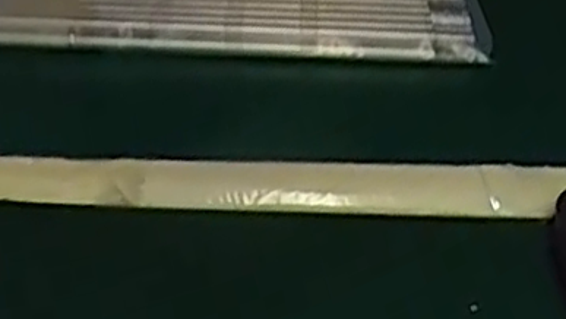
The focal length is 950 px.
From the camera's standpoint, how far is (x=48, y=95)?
0.460 metres

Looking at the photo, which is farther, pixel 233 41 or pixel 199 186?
pixel 233 41

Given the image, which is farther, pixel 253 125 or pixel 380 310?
pixel 253 125

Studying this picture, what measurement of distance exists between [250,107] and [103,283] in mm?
134

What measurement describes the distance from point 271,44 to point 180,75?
4.5cm

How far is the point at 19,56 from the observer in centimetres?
44.1

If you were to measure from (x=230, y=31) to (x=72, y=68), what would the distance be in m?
0.077

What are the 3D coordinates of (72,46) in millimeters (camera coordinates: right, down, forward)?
(-101, -54, 450)

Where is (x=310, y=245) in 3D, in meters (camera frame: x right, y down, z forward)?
(0.011, 0.033, 0.371)

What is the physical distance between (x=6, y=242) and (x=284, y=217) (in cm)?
10.6

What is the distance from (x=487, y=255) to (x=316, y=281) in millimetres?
67

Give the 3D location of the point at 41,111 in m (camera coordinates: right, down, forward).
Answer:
(-0.120, -0.024, 0.469)

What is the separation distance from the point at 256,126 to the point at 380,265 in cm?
13.2

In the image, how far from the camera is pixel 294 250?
0.372 metres

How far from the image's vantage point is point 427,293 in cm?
38.2

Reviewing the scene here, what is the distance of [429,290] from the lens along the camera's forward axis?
1.252 ft

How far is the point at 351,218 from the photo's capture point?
366 mm

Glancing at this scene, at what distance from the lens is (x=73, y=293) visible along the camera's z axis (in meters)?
0.372

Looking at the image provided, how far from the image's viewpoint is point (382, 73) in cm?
45.4

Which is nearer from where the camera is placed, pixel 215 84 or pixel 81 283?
pixel 81 283

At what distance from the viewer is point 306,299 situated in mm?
385
